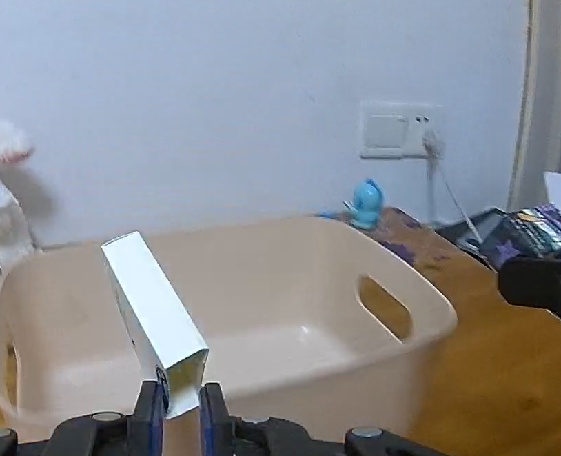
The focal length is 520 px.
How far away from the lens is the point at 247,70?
2.224 ft

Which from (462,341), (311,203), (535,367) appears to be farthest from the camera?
(311,203)

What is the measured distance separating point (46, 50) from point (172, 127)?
7.65 inches

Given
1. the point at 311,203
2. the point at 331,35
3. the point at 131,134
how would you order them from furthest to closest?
the point at 311,203 > the point at 331,35 > the point at 131,134

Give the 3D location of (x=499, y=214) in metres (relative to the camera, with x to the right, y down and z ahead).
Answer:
(0.428, -0.031, 0.939)

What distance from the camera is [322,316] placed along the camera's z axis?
0.48 m

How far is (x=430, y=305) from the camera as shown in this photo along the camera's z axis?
352 millimetres

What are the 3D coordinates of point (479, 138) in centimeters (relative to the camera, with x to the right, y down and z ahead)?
(37.4, -16.8, 90.2)

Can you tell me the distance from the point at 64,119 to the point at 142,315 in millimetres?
534

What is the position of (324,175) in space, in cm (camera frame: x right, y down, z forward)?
(6.9, -8.0, 79.0)

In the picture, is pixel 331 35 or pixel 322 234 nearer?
pixel 322 234

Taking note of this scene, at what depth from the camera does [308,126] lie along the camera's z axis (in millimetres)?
748

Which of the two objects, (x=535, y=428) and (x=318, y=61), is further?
(x=318, y=61)

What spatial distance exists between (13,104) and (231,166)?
30.8 cm

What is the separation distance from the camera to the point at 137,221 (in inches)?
27.17

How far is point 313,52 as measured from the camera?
708 millimetres

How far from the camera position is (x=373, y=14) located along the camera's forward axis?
726 millimetres

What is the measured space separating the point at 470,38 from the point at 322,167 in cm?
36.4

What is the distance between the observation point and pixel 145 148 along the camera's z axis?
25.93 inches

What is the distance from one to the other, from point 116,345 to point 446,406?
0.29 meters

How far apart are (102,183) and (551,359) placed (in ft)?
1.92

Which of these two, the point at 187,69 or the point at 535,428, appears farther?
the point at 187,69

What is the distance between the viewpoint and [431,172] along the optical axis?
878 mm
